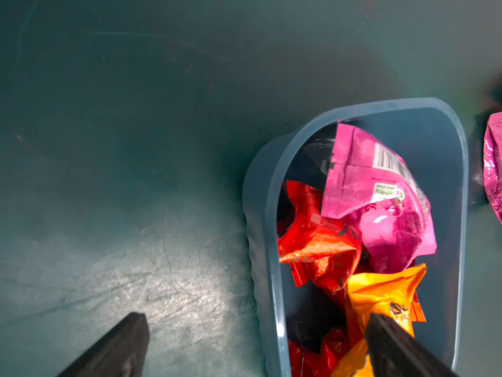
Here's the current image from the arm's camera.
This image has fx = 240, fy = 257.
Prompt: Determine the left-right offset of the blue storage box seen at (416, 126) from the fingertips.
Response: Right: 11 cm

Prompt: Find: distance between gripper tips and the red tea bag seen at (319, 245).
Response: Around 6 cm

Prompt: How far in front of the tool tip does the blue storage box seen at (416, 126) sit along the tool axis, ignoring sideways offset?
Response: Around 11 cm

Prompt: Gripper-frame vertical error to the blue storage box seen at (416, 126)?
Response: Up: 5 cm

